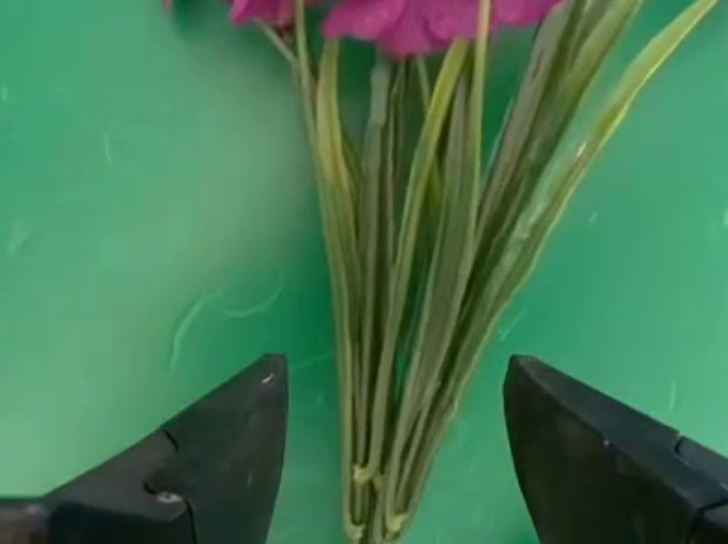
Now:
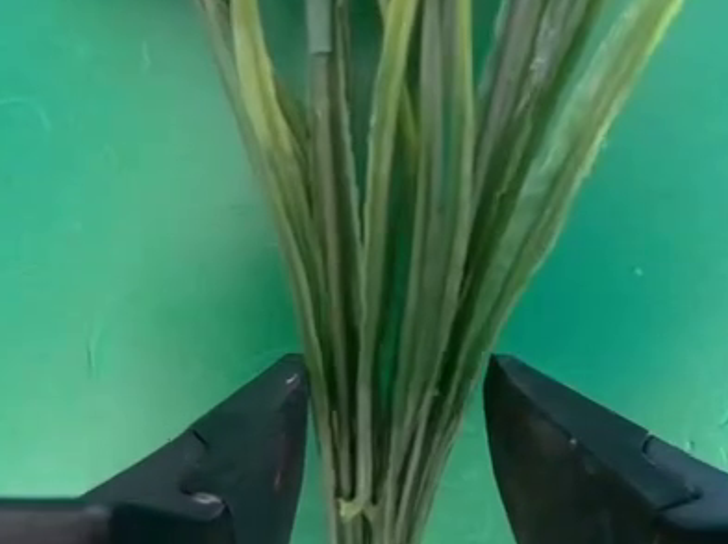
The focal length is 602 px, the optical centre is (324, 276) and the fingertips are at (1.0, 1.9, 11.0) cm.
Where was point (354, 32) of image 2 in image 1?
[403, 113]
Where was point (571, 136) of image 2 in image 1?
[551, 196]
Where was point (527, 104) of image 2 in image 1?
[522, 172]
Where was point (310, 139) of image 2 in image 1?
[363, 183]
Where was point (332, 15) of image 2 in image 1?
[388, 100]
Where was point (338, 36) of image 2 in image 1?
[391, 114]
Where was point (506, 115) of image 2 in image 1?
[507, 179]
